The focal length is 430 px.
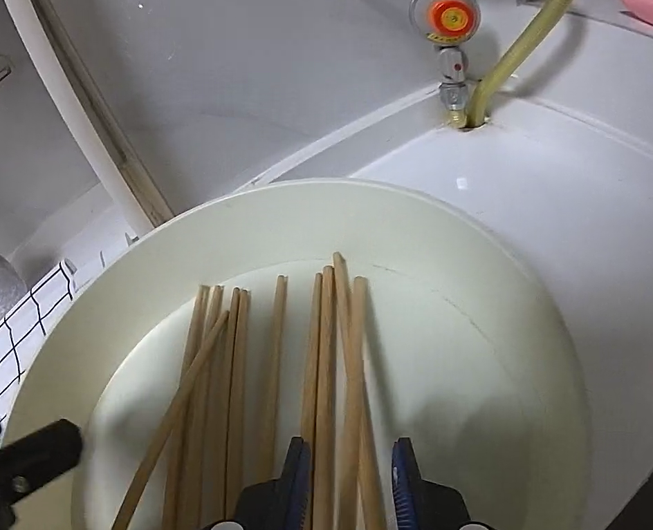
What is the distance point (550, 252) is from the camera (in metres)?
0.27

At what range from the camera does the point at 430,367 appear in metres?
0.20

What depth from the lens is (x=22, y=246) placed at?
0.47m

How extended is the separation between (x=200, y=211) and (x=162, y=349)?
94mm

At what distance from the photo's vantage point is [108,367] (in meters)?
0.26

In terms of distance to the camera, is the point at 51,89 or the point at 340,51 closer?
the point at 51,89

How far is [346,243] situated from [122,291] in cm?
14.8

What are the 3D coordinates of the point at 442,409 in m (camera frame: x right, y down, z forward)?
(0.054, 0.066, 0.184)

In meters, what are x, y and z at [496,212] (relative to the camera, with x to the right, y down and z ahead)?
(0.128, -0.044, 0.307)

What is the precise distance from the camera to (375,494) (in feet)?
0.53

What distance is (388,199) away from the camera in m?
0.22

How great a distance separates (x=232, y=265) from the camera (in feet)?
0.92

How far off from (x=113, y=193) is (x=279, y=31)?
0.561ft

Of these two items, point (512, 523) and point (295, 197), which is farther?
point (295, 197)

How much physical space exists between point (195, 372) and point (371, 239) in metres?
0.13

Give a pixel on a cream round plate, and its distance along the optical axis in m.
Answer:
[521, 300], 0.163 m

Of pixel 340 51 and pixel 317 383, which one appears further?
pixel 340 51

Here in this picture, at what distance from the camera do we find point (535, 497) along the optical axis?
13.6 centimetres
